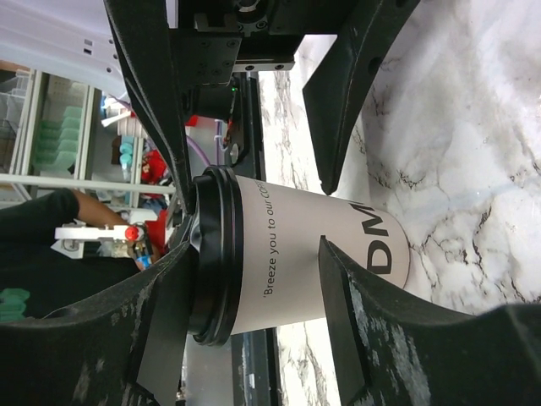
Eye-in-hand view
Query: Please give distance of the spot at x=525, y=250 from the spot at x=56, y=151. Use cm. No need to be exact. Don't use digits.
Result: Two hundred forty-one centimetres
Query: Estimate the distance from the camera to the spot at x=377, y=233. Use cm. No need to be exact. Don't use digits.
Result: Eighteen centimetres
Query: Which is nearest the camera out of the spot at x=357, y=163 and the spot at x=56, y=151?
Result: The spot at x=357, y=163
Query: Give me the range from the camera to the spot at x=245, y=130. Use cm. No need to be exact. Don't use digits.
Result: Forty-six centimetres
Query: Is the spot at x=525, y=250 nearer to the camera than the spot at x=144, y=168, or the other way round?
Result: The spot at x=525, y=250
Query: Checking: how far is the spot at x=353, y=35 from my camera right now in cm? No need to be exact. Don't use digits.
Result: Seventeen centimetres
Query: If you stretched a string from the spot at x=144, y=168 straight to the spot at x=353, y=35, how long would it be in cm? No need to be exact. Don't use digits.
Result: Two hundred twenty-two centimetres
